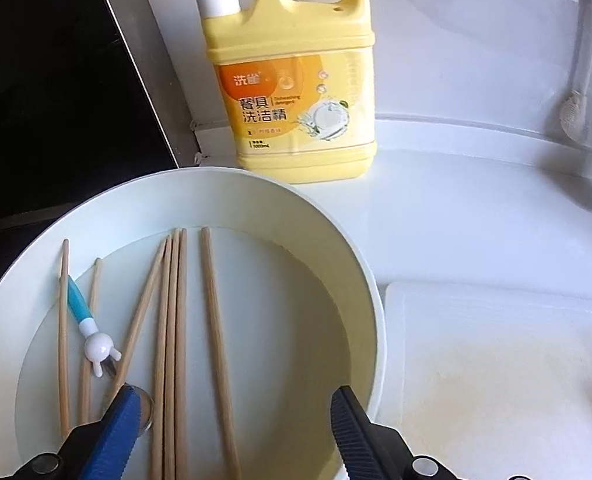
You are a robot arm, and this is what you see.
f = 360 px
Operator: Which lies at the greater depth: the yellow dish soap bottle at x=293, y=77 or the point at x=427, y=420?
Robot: yellow dish soap bottle at x=293, y=77
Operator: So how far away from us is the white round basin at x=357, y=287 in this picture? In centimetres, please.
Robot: 19.7
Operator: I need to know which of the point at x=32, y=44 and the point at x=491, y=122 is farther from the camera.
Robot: point at x=491, y=122
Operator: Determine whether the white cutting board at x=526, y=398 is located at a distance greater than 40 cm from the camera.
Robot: Nope
